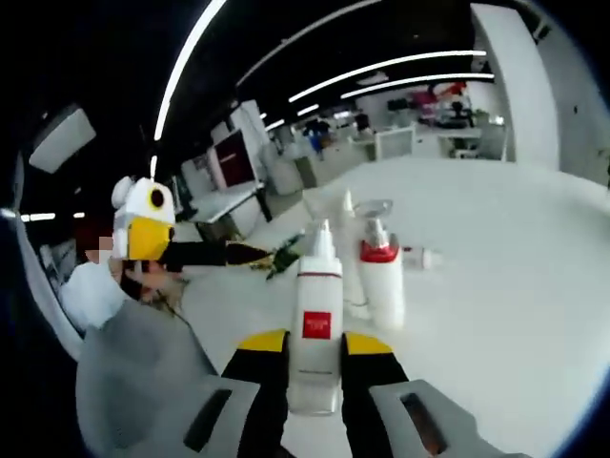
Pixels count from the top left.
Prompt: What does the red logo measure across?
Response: 14 millimeters

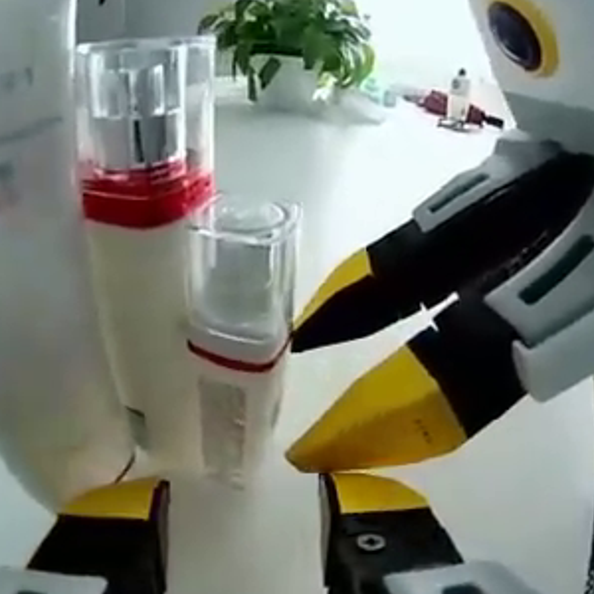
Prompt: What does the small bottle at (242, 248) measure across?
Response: 30 millimeters

